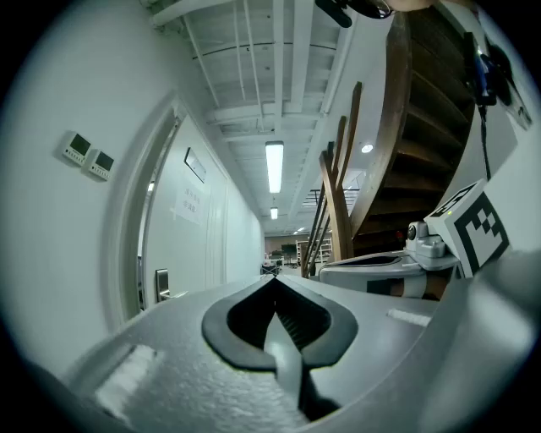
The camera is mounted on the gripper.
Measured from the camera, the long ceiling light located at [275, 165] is 58.3 inches away.
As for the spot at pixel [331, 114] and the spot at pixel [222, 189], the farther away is the spot at pixel [222, 189].
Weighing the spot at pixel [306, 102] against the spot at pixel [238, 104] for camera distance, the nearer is the spot at pixel [238, 104].
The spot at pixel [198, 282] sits 28.9 inches from the camera.
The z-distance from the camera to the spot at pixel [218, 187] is 47.1 inches.
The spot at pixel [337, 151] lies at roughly 45.1 inches from the camera.
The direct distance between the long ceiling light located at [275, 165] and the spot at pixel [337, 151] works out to 28.4 inches.
